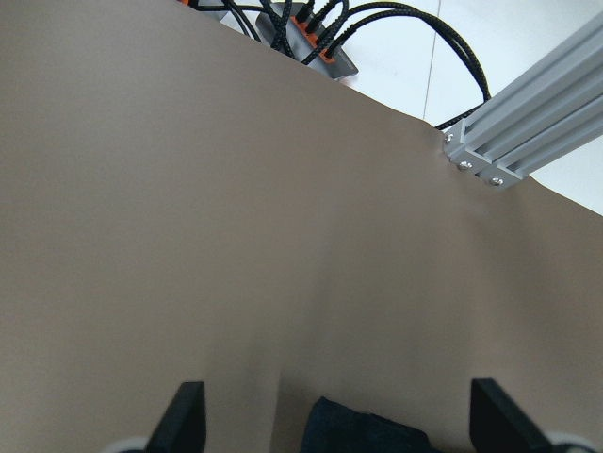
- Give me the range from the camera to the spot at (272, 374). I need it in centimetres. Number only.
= 26.2
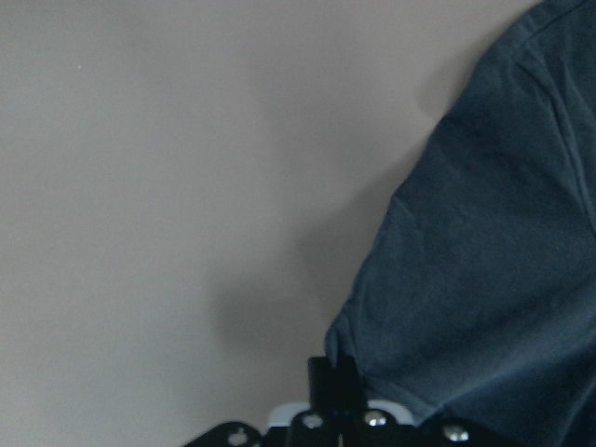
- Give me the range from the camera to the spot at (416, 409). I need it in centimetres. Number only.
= 17.6
